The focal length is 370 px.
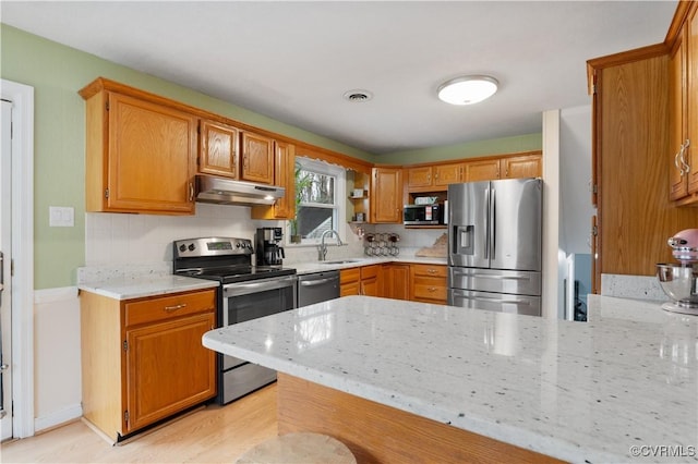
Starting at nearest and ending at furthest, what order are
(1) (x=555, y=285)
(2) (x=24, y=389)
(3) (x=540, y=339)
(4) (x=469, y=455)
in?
(4) (x=469, y=455)
(3) (x=540, y=339)
(2) (x=24, y=389)
(1) (x=555, y=285)

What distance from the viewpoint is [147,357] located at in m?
2.16

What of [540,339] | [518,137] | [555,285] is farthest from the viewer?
[518,137]

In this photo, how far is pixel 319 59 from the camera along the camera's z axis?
2.46 m

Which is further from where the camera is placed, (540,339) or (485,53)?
(485,53)

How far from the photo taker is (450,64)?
2520 millimetres

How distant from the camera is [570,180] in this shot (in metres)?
3.65

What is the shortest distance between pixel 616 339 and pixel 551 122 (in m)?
2.95

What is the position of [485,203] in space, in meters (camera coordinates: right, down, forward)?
(1.40, -0.30, 3.77)

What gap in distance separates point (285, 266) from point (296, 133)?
147 centimetres

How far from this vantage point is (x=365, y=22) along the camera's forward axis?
2.03 m

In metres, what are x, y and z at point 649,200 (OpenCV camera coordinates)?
(1.49, -0.15, 1.83)

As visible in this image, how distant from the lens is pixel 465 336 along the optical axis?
1.03 meters

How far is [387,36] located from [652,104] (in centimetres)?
141

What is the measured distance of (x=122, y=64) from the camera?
100 inches

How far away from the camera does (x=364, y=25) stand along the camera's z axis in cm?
206

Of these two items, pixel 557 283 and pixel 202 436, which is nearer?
pixel 202 436

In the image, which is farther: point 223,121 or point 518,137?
point 518,137

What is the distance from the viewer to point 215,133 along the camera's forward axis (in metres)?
2.84

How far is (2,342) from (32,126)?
50.0 inches

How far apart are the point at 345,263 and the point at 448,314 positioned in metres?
2.76

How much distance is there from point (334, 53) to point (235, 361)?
221 cm

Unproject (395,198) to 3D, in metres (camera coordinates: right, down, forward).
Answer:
(0.61, -0.44, 4.82)
